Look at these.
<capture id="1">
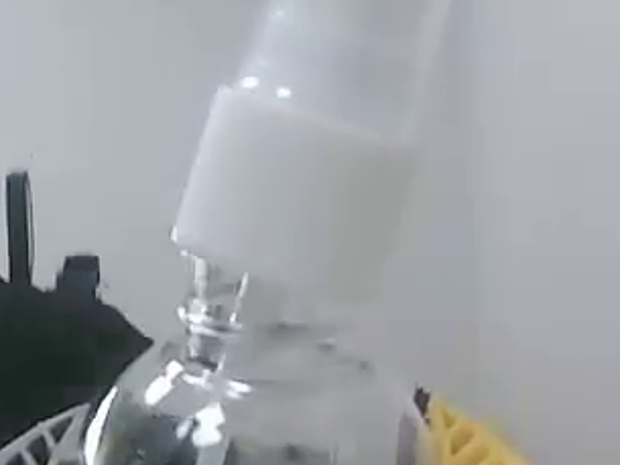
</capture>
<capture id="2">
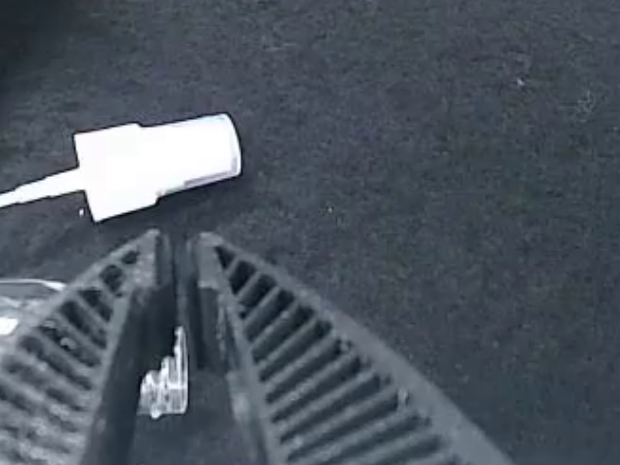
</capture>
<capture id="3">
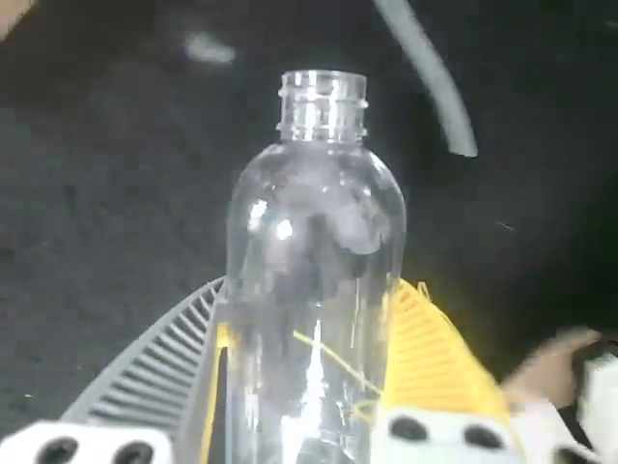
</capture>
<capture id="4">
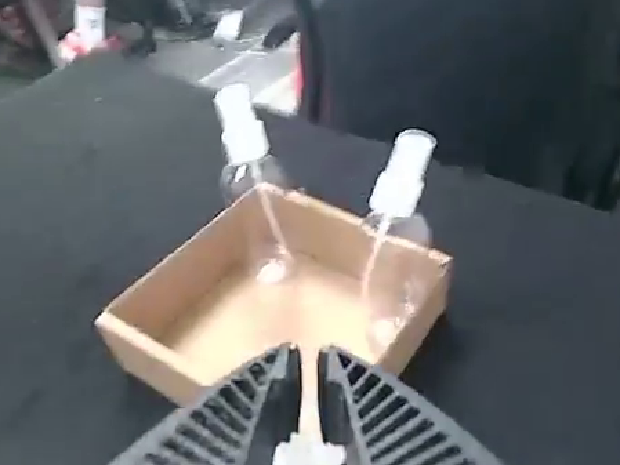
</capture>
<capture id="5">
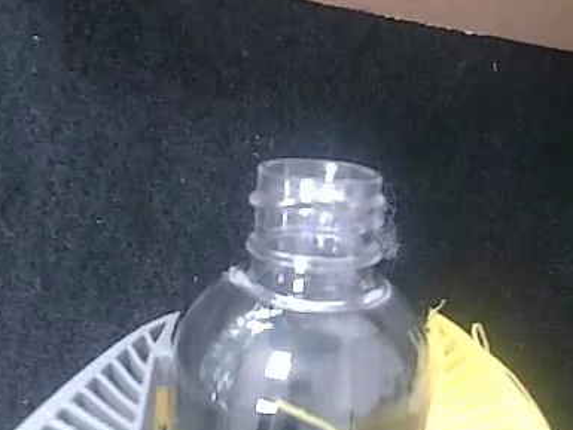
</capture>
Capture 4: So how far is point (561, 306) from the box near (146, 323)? 0.26 m
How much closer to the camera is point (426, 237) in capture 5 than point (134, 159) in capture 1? 1.32 m
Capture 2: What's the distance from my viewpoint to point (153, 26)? 0.26 m
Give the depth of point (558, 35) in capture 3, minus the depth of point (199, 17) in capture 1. -1.35 m
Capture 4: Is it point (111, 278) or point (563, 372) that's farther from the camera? point (111, 278)
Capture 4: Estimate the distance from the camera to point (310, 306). 0.41 m
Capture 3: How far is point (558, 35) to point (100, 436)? 0.16 m
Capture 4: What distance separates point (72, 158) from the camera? 0.55 m
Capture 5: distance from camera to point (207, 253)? 0.15 m
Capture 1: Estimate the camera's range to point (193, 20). 1.49 m
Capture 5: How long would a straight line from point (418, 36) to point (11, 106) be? 0.10 m
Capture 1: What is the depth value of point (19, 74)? 1.49 m
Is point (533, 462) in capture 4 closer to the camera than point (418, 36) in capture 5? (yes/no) no
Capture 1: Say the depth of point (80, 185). 1.48 m
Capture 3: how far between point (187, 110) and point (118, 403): 0.11 m
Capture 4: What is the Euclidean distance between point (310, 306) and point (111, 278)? 0.15 m
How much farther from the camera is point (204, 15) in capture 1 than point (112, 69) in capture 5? 1.33 m
